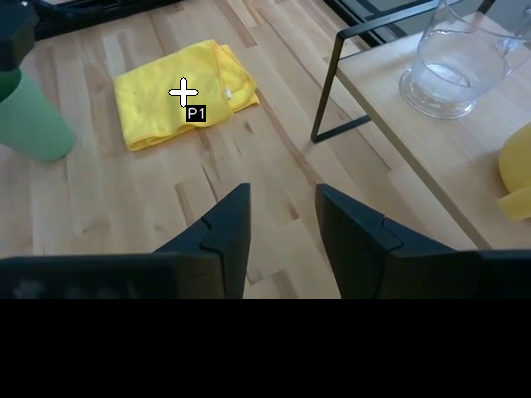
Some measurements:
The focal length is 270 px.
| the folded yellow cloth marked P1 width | 213 mm |
